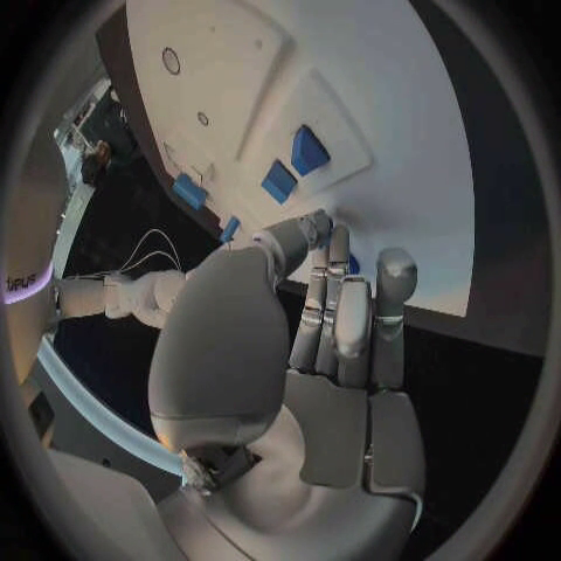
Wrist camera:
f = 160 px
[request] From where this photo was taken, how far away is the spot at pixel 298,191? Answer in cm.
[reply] 12.5 cm.
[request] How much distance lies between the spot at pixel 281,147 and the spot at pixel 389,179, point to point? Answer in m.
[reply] 0.075 m.
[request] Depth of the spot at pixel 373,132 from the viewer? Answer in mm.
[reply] 60 mm.
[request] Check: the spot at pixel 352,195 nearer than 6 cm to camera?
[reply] No.
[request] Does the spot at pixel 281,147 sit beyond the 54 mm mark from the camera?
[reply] Yes.
